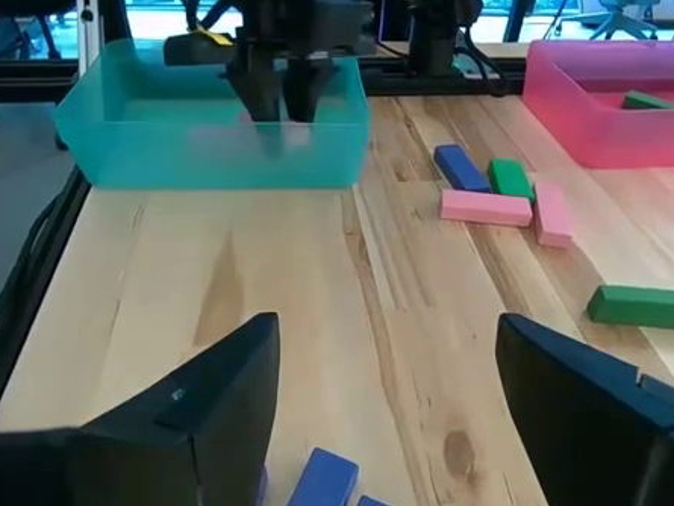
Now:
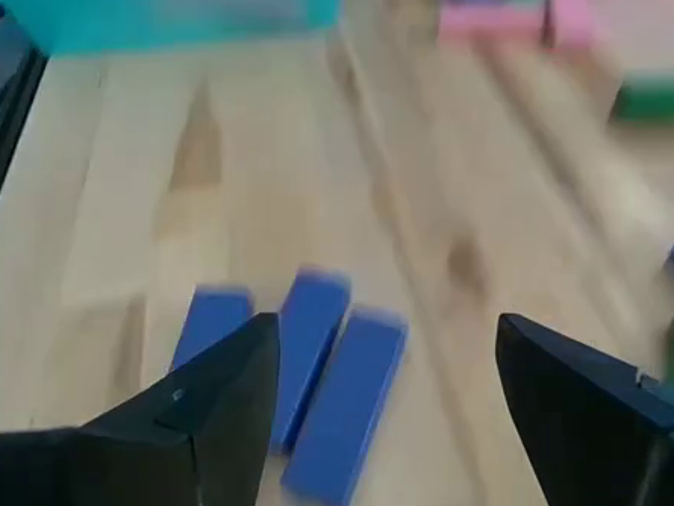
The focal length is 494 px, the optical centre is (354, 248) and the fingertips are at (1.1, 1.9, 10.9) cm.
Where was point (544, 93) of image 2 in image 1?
[529, 279]
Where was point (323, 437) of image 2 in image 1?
out of view
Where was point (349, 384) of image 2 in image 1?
out of view
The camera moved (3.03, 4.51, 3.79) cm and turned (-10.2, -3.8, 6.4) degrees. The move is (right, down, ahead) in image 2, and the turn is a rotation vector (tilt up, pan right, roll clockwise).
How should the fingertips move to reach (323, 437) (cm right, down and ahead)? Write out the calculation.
In image 1: out of view, so can't triangulate
Depth ≈ 17.9 cm
Right of the camera = (x − centre x) × depth / focal length = (323 − 354) × 17.9 / 494 = -1.1 cm
Down from the camera = (y − centre y) × depth / focal length = (437 − 248) × 17.9 / 494 = 6.8 cm
Offset = (right, down, depth) − fingertips = (-1.1, 6.8, 17.9) − (1.1, 1.9, 10.9) = (-2.2, 4.9, 7.0) cm
Would the fingertips close on that exact spot? no
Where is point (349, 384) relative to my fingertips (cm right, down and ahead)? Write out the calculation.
In image 1: out of view, so can't triangulate
Depth ≈ 19.0 cm
Right of the camera = (x − centre x) × depth / focal length = (349 − 354) × 19.0 / 494 = -0.2 cm
Down from the camera = (y − centre y) × depth / focal length = (384 − 248) × 19.0 / 494 = 5.2 cm
Offset = (right, down, depth) − fingertips = (-0.2, 5.2, 19.0) − (1.1, 1.9, 10.9) = (-1.3, 3.3, 8.1) cm
Would the fingertips close on that exact spot? no
